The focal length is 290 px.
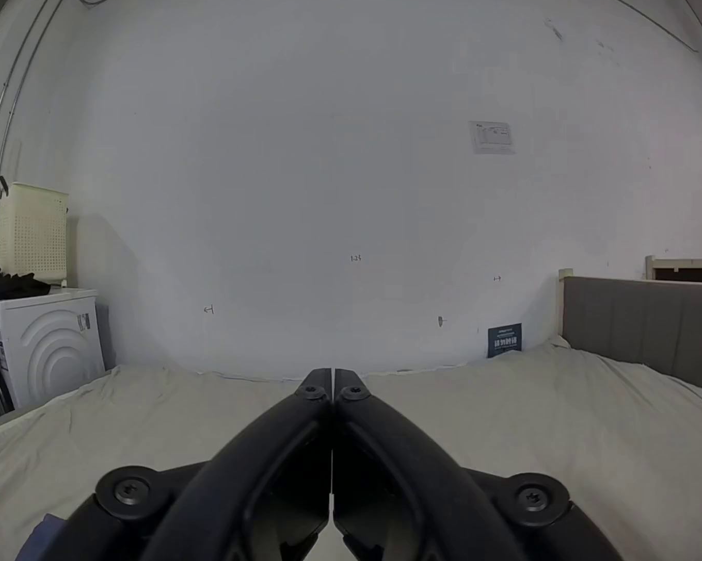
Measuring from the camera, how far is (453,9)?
42.45 inches

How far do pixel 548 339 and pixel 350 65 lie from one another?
1572mm

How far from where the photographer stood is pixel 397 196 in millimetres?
1155

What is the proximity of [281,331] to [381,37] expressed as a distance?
145.4cm

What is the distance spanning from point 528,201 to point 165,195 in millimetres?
1681

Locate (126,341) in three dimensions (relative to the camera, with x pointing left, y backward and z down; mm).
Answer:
(1121, -1189, 347)

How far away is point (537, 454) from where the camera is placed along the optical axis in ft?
1.628

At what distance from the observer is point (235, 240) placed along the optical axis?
115.6cm

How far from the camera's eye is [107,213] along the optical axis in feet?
3.737

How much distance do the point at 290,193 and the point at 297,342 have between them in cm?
61.3

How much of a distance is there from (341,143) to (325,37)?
601mm

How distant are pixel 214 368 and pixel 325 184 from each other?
942 mm

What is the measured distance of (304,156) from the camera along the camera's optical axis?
1.133m

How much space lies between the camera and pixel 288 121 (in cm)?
111.8

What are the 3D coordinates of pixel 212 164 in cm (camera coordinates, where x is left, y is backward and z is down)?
(61.1, -112.6, -50.1)

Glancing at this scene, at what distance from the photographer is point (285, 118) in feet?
3.663

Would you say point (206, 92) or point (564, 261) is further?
point (564, 261)

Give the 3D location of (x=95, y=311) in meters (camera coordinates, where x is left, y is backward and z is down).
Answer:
(1.203, -1.047, 0.195)

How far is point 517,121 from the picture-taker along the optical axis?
3.730 feet
